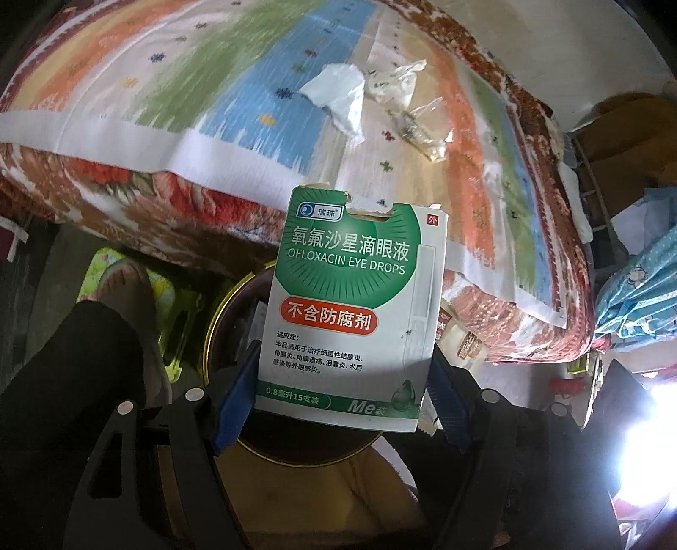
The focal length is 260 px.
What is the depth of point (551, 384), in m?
1.68
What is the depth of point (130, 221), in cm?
26.1
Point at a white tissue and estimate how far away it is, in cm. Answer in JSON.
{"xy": [393, 86], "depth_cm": 27.1}
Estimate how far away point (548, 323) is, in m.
0.45
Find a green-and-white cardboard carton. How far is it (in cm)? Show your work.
Location: (351, 320)
Opposite edges: (270, 296), (436, 325)
Size in the image = sqrt((436 - 270)^2 + (325 - 296)^2) = 169 px
Real size: about 6.8 cm
Distance = focal length * real size / size in the image = 260 * 6.8 / 169 = 10.5 cm
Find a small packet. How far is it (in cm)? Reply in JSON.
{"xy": [424, 127], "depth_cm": 29.3}
